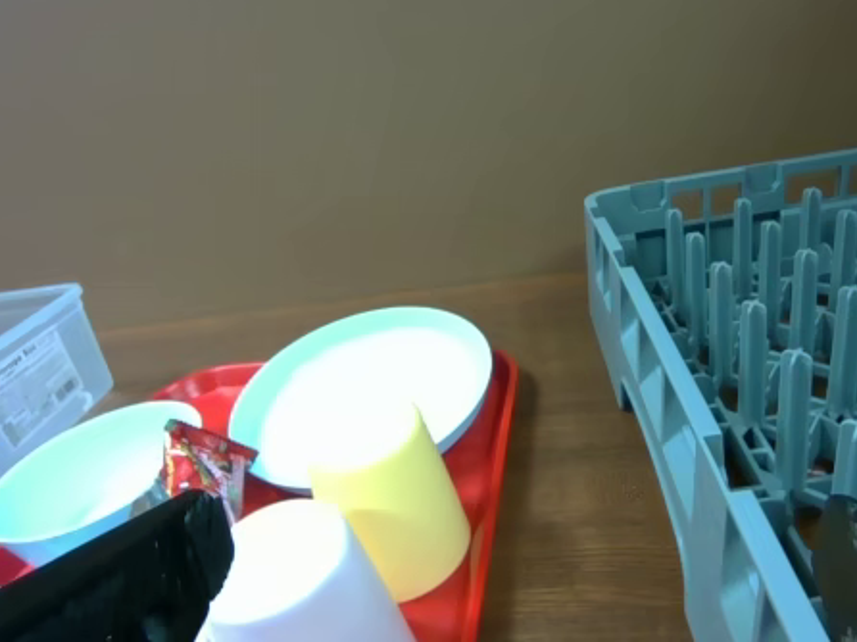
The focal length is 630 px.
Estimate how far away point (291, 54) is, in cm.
54.6
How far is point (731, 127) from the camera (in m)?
0.56
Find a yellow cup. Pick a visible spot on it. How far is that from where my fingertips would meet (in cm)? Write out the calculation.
Where the fingertips would meet: pixel (515, 523), depth ≈ 9.5 cm
Yellow cup: pixel (379, 475), depth ≈ 27.7 cm
Ahead = object depth - fingertip depth = 27.7 - 9.5 = 18.2 cm
Right of the fingertips ≈ -6.1 cm
Down from the fingertips ≈ 4.6 cm
Total distance = √(ahead² + right² + down²) = √(18.2² + (-6.1)² + 4.6²) = 19.7 cm
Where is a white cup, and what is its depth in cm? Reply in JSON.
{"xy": [302, 592], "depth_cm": 21.5}
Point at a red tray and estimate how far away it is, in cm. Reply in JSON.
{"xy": [442, 614], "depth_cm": 29.2}
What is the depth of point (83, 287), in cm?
65.6
